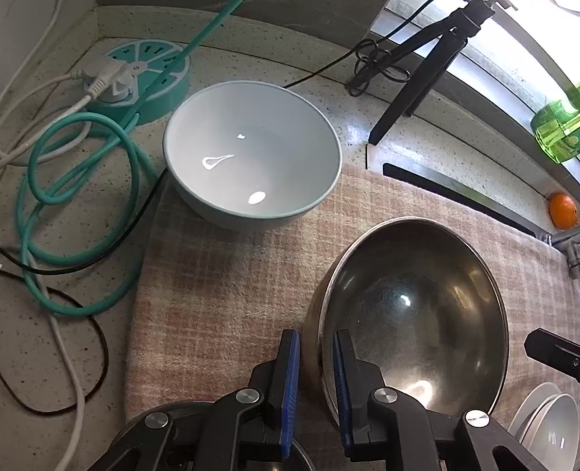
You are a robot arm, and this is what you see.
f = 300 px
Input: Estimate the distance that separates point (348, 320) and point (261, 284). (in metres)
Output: 0.067 meters
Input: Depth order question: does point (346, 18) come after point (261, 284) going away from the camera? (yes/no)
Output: yes
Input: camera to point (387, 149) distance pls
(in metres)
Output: 0.333 meters
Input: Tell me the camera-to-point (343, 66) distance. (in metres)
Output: 0.330 meters
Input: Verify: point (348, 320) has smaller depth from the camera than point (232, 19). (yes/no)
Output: yes
